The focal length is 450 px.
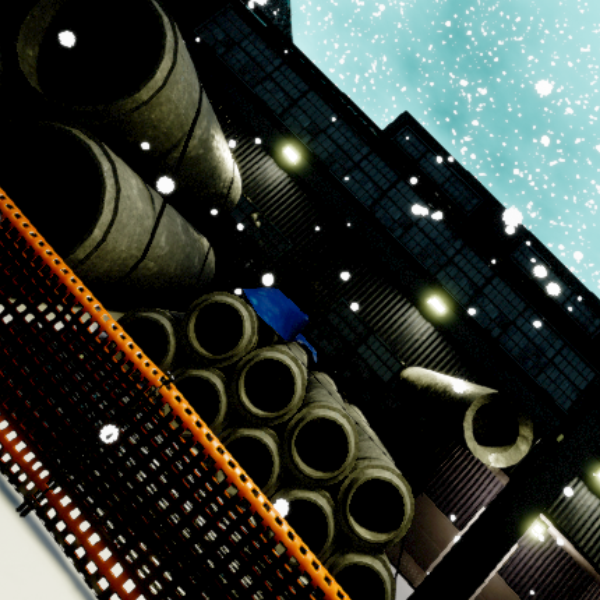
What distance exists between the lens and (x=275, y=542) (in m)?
3.27

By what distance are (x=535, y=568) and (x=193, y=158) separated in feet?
48.5

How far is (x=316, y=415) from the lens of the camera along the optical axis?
646cm

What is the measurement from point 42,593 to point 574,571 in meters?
15.5

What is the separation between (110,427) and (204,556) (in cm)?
108

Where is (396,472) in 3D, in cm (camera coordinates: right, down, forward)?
(138, 234, 649)

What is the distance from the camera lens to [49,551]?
3.37 meters

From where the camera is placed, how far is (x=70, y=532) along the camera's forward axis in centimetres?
334

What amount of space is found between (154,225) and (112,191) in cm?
116

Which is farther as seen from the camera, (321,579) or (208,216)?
(208,216)

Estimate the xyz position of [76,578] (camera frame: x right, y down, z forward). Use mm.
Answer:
(-1476, 1820, 3394)

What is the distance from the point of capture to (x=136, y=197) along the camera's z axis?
19.2ft

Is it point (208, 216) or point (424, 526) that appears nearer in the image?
point (208, 216)

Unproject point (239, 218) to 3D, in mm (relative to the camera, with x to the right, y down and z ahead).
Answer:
(-1689, -2408, 12689)

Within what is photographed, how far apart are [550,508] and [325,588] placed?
36.8ft

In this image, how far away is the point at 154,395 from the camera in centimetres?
341

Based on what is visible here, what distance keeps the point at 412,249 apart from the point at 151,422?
10333 mm

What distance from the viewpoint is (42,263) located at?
3463 millimetres

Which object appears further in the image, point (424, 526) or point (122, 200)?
point (424, 526)

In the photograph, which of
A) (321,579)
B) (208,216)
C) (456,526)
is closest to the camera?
(321,579)

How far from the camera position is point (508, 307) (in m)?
12.3

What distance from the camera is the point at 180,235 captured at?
7889 mm

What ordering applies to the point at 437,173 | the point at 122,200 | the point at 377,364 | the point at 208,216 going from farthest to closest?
1. the point at 437,173
2. the point at 377,364
3. the point at 208,216
4. the point at 122,200
